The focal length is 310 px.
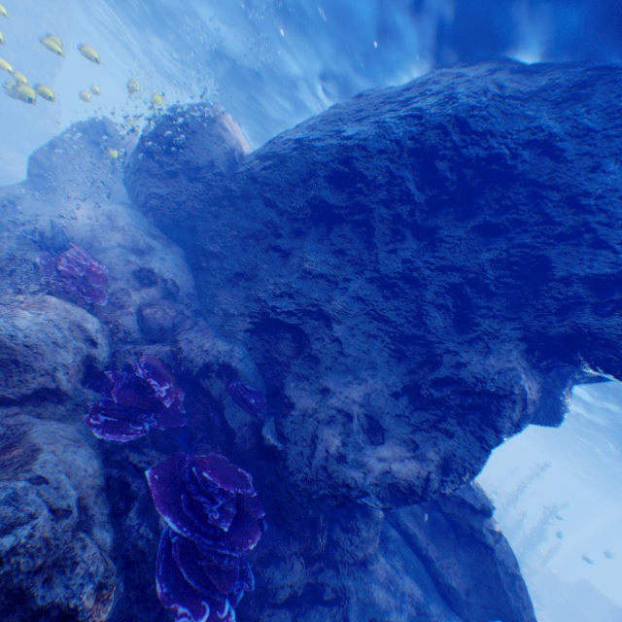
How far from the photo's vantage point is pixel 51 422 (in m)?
4.08

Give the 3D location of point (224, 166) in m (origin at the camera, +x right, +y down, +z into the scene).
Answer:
(-2.22, -3.68, 7.92)

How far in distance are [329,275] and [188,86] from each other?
25219mm

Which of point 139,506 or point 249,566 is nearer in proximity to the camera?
point 139,506

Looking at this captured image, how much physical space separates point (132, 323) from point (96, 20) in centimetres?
3484

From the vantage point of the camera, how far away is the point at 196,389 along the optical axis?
625 centimetres

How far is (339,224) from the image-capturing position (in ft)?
22.8

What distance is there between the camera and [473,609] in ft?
20.2

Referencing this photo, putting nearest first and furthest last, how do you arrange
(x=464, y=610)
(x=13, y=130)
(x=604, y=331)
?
(x=604, y=331)
(x=464, y=610)
(x=13, y=130)

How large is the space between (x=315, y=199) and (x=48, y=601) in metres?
7.08

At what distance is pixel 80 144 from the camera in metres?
11.1

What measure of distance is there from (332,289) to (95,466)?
4.88m

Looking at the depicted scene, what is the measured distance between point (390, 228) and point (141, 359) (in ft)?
17.7

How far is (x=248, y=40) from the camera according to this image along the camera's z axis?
13008mm

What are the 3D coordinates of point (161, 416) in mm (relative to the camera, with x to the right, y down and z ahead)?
(-2603, 1840, 5426)

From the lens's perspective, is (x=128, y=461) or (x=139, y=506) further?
(x=128, y=461)

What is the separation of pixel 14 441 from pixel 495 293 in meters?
7.93

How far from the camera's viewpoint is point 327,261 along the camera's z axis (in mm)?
6879

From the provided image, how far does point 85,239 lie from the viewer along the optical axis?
709 centimetres

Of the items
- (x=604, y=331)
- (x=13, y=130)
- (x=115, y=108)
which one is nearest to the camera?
(x=604, y=331)

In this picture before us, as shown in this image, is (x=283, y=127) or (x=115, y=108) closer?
(x=283, y=127)

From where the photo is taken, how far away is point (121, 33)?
954 inches

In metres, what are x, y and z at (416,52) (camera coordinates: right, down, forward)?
(2.75, -6.74, 8.12)
